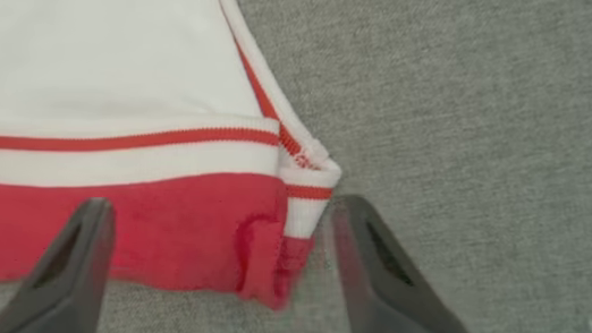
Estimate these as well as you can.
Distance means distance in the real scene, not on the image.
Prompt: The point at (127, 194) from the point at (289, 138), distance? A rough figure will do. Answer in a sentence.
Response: distance from the point at (127, 194) to the point at (289, 138) is roughly 5cm

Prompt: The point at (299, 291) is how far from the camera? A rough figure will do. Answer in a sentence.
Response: The point at (299, 291) appears at a camera distance of 16cm.

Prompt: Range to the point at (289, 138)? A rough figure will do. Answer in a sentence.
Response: In this image, the depth of the point at (289, 138) is roughly 15cm.

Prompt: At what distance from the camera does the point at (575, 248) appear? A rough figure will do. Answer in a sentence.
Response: The z-distance from the camera to the point at (575, 248) is 15cm.

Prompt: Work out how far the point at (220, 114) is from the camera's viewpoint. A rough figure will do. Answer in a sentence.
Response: By my estimate, the point at (220, 114) is 14cm from the camera.

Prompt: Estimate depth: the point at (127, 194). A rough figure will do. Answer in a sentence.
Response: Measured from the camera, the point at (127, 194) is 14cm away.

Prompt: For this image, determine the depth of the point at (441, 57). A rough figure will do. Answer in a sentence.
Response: From where the picture was taken, the point at (441, 57) is about 16cm away.

